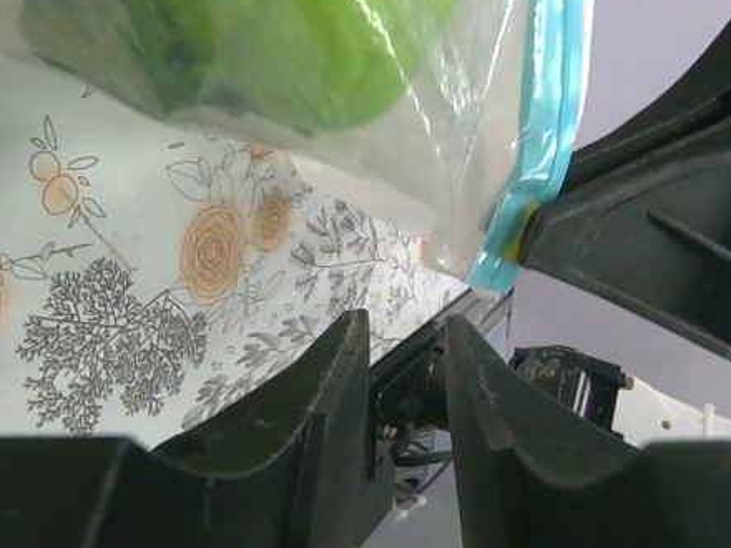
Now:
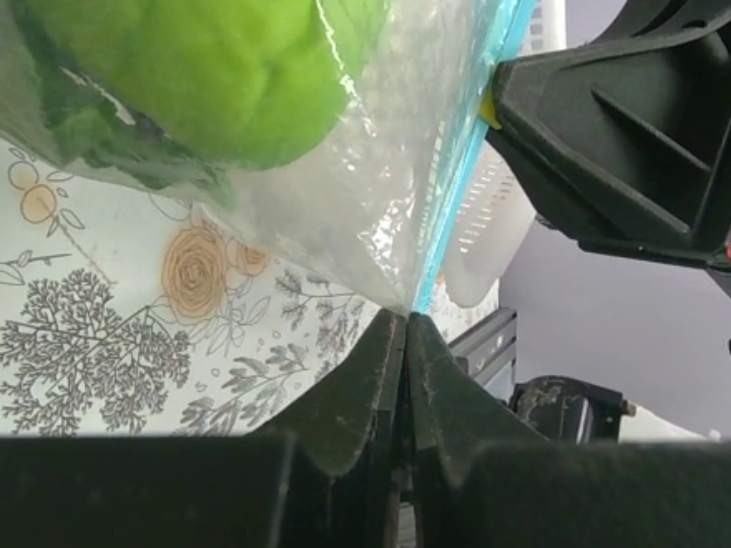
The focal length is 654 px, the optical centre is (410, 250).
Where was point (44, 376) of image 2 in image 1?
[66, 367]
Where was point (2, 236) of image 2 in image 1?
[24, 231]
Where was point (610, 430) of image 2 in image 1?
[607, 403]
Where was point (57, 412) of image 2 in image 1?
[79, 402]
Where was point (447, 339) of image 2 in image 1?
[449, 298]
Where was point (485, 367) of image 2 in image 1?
[483, 322]
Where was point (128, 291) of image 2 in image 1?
[148, 276]
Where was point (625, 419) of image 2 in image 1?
[622, 392]
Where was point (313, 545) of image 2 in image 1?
on the gripper
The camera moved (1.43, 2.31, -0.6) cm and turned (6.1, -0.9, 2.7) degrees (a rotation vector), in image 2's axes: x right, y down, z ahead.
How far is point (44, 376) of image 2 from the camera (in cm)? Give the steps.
Same point in image 1: (66, 367)
Lens distortion: small
With the camera's turn undone = (66, 367) rotated by (-6.1, 0.9, -2.7) degrees = (78, 456)
Shift in y = 456 - 376 = 80 px
Pixels from centre = 456 - 250 = 206 px
Depth = (focal length * move down - pixels from centre * move ahead) / shift = (654 * 2.31 - 206 * (-0.6)) / 80 = (1510.74 - (-123.6)) / 80 = 1634.34 / 80 = 20.4 cm
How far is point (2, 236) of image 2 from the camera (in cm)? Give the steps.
Same point in image 1: (24, 231)
Lens distortion: small
With the camera's turn undone = (24, 231) rotated by (-6.1, 0.9, -2.7) degrees = (37, 318)
Shift in y = 318 - 236 = 82 px
Pixels from centre = 318 - 250 = 68 px
Depth = (focal length * move down - pixels from centre * move ahead) / shift = (654 * 2.31 - 68 * (-0.6)) / 82 = (1510.74 - (-40.8)) / 82 = 1551.54 / 82 = 18.9 cm
